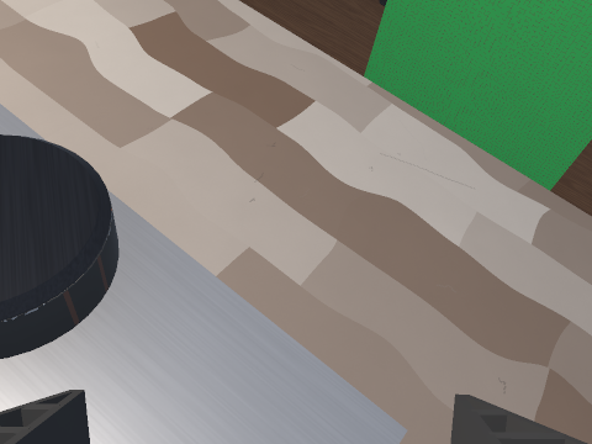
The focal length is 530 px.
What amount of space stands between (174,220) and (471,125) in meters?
1.261

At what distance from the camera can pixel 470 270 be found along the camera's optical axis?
10.05 inches

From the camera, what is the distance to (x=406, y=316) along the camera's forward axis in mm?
235

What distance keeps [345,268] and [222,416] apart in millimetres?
85

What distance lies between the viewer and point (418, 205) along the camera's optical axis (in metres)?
0.276

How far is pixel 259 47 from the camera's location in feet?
1.105

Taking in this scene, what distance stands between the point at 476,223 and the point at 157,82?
191 mm

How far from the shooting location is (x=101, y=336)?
209mm

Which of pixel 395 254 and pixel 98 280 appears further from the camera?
pixel 395 254

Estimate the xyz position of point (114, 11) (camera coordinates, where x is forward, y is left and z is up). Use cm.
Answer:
(33.5, 11.2, 12.9)

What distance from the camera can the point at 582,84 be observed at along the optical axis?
1134 mm

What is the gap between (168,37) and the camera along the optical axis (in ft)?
1.076

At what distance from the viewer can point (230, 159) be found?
27.5 centimetres

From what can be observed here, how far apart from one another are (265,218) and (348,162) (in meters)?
0.062

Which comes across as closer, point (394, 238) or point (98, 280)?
point (98, 280)

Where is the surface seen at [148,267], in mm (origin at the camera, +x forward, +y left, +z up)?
(230, 62, -19)

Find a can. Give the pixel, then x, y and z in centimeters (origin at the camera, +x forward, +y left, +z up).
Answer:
[15, 246], at (18.8, 9.6, -0.8)
